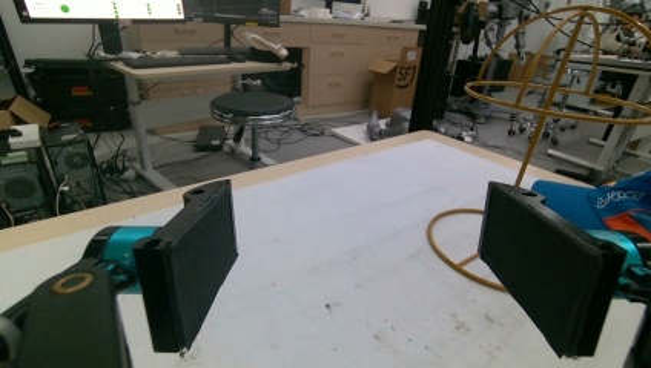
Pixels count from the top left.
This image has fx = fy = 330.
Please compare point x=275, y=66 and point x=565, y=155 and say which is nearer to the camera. Point x=275, y=66 is closer to the camera.
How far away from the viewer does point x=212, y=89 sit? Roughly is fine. 2.4 m.
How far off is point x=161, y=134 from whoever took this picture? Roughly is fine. It's about 2.5 m away.
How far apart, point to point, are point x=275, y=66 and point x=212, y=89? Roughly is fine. They're about 1.0 m apart.
